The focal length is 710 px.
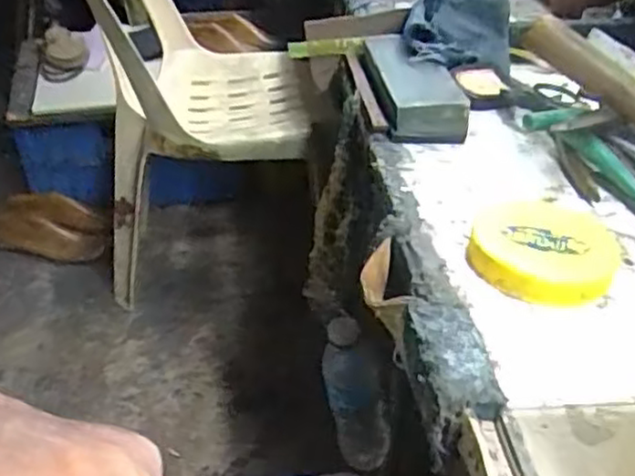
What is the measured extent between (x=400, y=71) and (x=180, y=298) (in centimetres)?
115.1

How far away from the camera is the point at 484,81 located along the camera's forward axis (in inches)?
25.88

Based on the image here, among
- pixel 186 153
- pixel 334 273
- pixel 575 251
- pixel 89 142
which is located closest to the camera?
pixel 575 251

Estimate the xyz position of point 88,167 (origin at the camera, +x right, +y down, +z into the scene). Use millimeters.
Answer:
(-526, -162, 1631)

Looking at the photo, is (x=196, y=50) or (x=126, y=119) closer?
(x=126, y=119)

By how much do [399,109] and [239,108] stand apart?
87.2 centimetres

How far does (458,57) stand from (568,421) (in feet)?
1.43

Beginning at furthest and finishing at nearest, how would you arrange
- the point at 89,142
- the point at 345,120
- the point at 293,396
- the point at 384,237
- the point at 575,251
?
the point at 89,142 > the point at 293,396 > the point at 345,120 > the point at 384,237 > the point at 575,251

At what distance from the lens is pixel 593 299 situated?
41.7 cm

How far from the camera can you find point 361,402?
739mm

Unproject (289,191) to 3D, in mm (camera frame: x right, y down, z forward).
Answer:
(-62, -102, 1570)

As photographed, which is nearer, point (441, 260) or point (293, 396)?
point (441, 260)

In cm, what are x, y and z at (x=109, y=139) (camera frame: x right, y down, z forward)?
(-45.6, -21.5, 155.5)

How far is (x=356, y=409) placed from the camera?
743 mm

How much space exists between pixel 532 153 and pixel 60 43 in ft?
5.31

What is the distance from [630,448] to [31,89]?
5.637 ft

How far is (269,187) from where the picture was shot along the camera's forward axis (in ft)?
5.33

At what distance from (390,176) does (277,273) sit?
101.7 cm

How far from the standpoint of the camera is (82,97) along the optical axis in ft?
5.43

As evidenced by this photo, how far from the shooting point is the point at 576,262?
0.43 m

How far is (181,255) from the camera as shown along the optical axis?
172.4cm

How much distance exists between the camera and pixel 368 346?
2.319 feet

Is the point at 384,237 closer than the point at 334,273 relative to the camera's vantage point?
Yes
